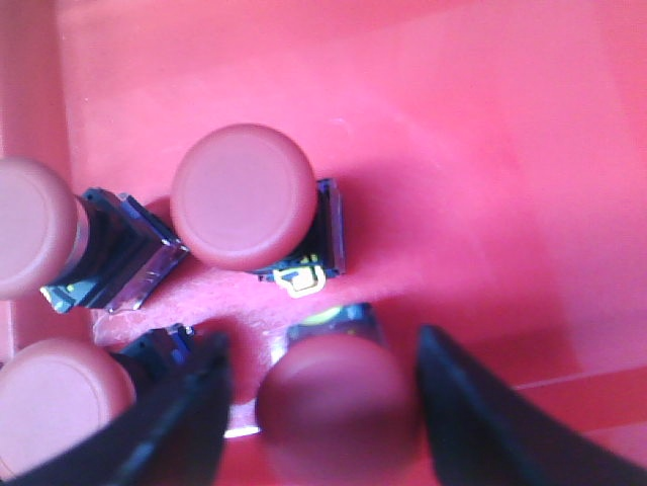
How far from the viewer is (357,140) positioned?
0.670 feet

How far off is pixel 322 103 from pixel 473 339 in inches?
4.37

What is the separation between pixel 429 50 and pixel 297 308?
0.12 meters

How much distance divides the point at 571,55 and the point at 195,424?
0.20 meters

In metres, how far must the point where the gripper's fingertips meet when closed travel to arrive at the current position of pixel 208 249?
0.04

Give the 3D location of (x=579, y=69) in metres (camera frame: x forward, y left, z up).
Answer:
(0.199, -0.103, 0.064)

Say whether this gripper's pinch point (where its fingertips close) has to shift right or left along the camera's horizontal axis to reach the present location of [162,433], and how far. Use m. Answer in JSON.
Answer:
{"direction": "left", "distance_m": 0.026}

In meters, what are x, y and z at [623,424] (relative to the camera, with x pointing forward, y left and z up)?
(0.150, -0.091, -0.058)

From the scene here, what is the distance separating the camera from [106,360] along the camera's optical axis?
124 millimetres

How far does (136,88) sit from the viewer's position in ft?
0.72

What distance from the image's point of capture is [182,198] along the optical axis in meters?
0.13

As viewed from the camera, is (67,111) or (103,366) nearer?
(103,366)

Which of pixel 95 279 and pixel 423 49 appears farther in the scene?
pixel 423 49

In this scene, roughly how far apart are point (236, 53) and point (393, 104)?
7.2 centimetres

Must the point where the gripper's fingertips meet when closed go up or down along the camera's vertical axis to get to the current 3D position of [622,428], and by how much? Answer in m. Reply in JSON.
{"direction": "down", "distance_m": 0.027}

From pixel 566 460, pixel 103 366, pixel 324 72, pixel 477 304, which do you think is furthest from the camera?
pixel 324 72

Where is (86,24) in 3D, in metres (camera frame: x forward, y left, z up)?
(0.228, 0.106, 0.094)

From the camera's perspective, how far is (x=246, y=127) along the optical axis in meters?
0.13

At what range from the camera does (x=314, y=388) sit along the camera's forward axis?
0.359 feet

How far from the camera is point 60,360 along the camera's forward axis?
12.3 cm

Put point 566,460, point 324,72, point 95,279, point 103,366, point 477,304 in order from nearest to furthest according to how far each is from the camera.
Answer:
point 566,460 → point 103,366 → point 95,279 → point 477,304 → point 324,72

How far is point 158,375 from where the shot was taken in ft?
0.50

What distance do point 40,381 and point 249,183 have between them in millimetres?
70

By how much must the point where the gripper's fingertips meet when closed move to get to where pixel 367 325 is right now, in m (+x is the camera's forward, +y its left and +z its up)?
(0.069, -0.015, -0.003)

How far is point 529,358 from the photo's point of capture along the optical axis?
0.596 ft

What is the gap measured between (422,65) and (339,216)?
0.08m

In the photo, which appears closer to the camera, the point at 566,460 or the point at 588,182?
the point at 566,460
